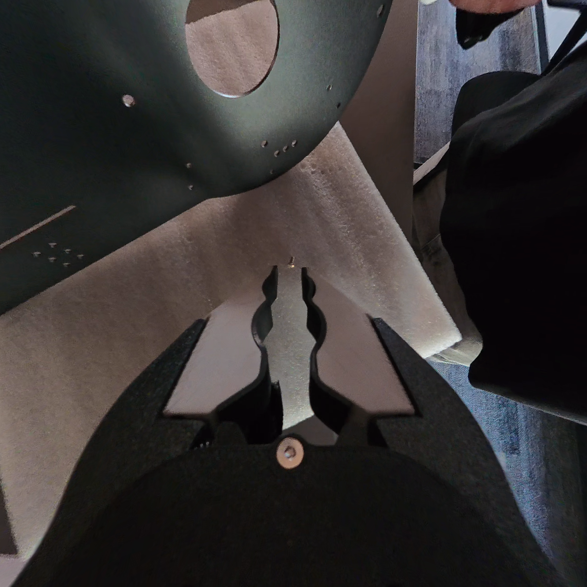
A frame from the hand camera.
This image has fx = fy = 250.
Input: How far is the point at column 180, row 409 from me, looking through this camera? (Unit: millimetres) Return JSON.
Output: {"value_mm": 64}
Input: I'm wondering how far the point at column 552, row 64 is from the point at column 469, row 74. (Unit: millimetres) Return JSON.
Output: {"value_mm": 761}
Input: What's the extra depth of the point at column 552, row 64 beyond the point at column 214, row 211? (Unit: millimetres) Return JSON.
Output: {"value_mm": 733}
